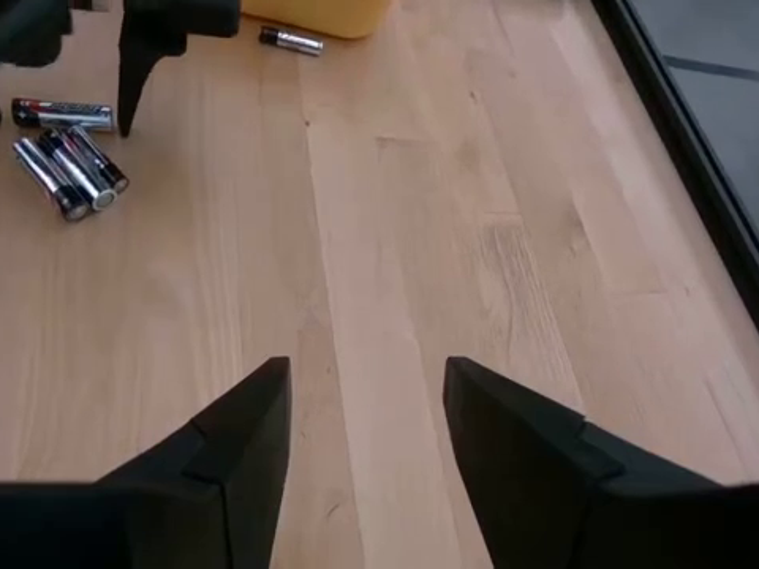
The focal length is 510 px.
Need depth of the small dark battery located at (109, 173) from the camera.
~26.5 centimetres
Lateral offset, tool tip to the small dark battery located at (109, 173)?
left by 12.0 centimetres
